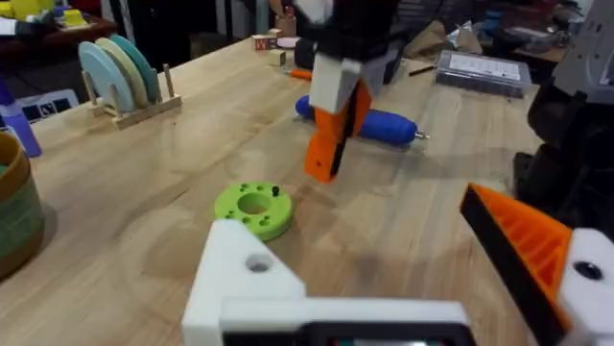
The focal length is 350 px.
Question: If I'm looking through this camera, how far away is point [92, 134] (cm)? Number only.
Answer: 54.1

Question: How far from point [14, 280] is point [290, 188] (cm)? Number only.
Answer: 29.4

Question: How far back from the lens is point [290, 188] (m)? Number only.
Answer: 0.457

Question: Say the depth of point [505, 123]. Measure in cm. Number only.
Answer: 65.5

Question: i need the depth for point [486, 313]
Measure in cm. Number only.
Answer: 32.7

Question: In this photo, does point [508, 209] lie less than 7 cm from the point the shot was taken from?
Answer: no

